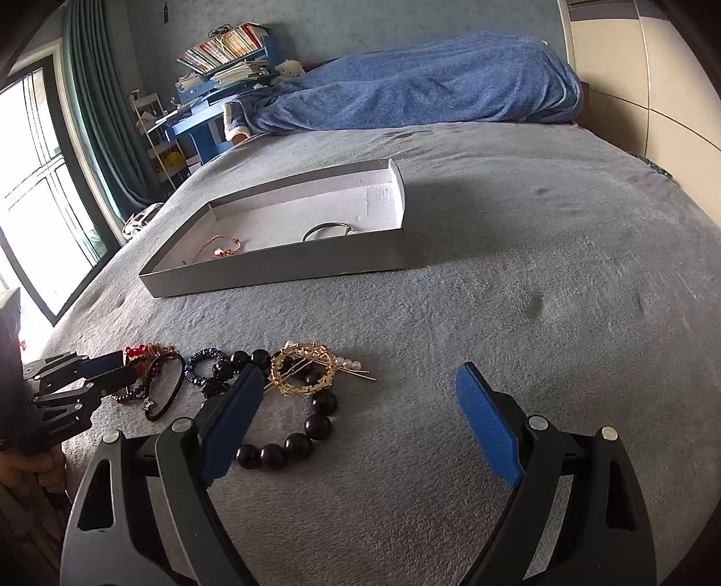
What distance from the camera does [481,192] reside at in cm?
29.9

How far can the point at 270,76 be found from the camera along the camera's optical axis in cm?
119.5

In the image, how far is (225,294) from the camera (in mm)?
242

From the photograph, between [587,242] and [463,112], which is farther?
[463,112]

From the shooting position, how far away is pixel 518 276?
0.187m

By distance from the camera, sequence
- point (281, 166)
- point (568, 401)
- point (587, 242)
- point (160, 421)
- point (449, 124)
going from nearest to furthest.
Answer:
point (568, 401) → point (160, 421) → point (587, 242) → point (281, 166) → point (449, 124)

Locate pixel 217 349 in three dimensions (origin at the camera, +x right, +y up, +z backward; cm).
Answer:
(-10.7, -4.1, -19.1)

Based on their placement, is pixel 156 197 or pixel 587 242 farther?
pixel 156 197

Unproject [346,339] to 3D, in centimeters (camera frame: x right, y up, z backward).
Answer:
(-0.7, -2.8, -17.7)

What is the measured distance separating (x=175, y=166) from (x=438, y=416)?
241.0 cm

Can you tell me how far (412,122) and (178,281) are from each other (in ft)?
2.839

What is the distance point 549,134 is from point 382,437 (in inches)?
32.61

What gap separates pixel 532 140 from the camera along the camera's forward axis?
0.479 m

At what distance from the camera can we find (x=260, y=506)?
0.336 feet

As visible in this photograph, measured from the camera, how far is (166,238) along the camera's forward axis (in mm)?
408

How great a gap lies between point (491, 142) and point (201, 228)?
0.579 meters

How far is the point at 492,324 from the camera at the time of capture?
16.1 cm
